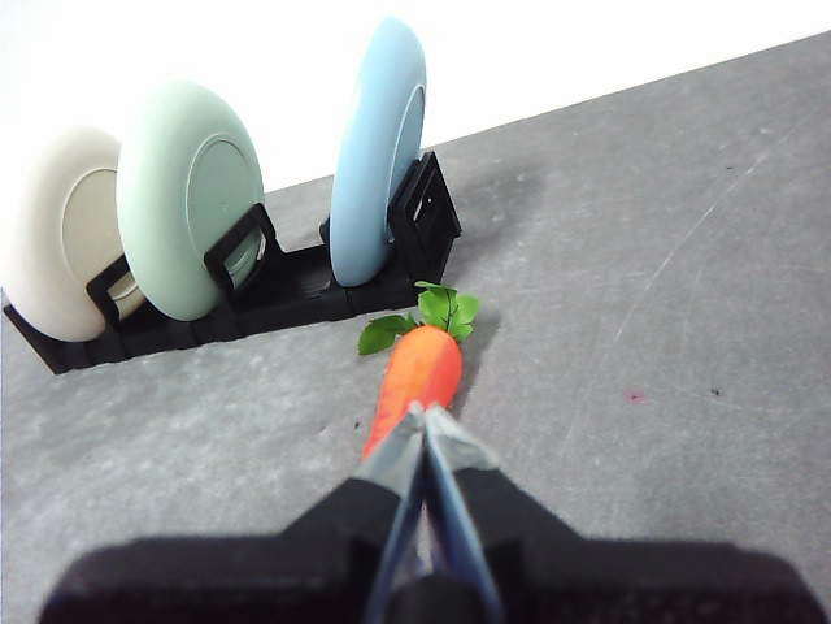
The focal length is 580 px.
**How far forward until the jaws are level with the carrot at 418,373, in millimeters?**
168 millimeters from the fingertips.

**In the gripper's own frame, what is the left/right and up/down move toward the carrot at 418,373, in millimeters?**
Move 3 millimeters left and 75 millimeters down.

